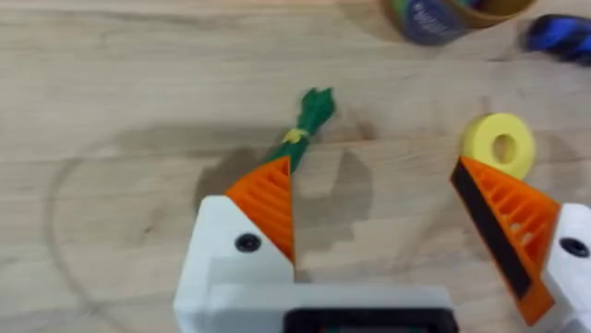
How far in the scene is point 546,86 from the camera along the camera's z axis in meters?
0.458

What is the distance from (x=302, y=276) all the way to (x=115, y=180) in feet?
0.691

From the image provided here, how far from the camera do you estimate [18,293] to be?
300 millimetres

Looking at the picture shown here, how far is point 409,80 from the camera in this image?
0.409 metres

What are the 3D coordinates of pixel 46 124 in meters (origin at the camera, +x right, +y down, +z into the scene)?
(-0.231, -0.043, 0.316)

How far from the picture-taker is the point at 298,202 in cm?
36.3

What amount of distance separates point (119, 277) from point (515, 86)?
52.2cm

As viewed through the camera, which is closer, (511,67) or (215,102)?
(215,102)

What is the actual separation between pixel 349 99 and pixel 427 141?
0.109m

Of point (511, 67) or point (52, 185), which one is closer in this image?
point (52, 185)

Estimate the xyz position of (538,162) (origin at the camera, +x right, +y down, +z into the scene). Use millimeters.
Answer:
(322, -10, 441)

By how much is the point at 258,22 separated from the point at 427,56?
21.1 cm

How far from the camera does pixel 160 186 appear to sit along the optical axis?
0.333 meters

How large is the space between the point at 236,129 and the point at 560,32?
0.424 metres

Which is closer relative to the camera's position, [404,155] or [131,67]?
[131,67]

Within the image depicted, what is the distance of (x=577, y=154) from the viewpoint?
457mm

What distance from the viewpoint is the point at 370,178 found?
0.384m

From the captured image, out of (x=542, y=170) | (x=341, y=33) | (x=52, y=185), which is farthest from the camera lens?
(x=542, y=170)

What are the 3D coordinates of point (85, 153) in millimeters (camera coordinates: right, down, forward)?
(-198, -16, 322)

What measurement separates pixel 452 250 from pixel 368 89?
214 millimetres

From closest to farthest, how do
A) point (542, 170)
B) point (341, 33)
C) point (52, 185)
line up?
1. point (52, 185)
2. point (341, 33)
3. point (542, 170)

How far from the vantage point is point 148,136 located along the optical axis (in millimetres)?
335

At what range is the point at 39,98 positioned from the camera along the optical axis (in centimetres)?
31.5
